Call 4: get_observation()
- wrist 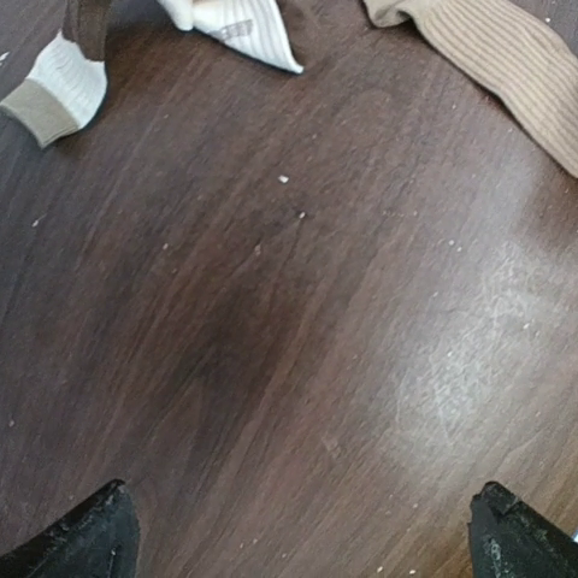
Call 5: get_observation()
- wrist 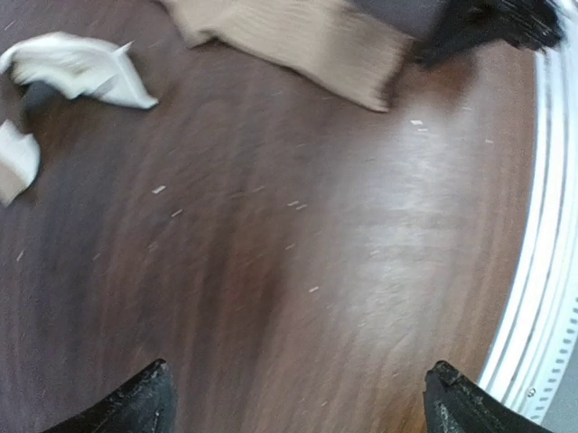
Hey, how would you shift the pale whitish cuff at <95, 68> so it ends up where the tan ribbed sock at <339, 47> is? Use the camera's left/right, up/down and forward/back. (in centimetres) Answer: right 18.2 cm, up 2.0 cm and forward 3.4 cm
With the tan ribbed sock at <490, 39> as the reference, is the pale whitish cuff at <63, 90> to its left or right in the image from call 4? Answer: left
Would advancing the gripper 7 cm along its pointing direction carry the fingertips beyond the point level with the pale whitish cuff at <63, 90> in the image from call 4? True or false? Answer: false
